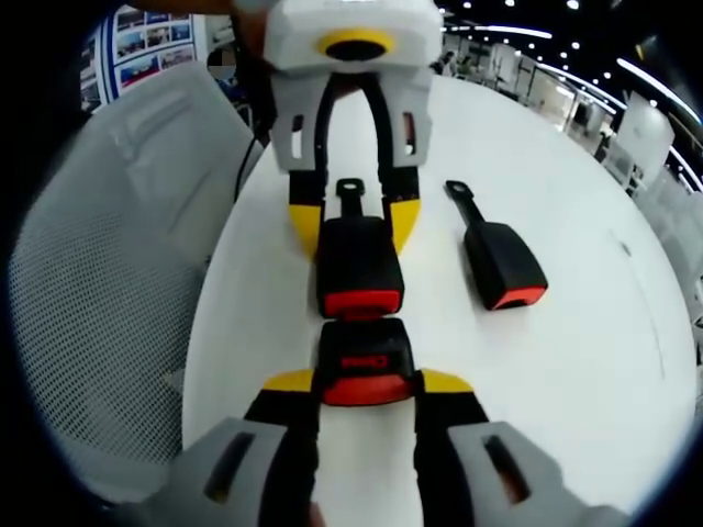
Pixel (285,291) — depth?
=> 15.8cm
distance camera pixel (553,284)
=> 16.1cm
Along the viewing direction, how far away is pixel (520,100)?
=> 297.3cm
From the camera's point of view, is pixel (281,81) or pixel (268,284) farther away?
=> pixel (268,284)
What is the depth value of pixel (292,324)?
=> 14.4cm
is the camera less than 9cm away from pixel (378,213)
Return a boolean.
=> false
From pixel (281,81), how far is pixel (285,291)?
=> 13.6cm
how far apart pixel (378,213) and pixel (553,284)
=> 18.1cm
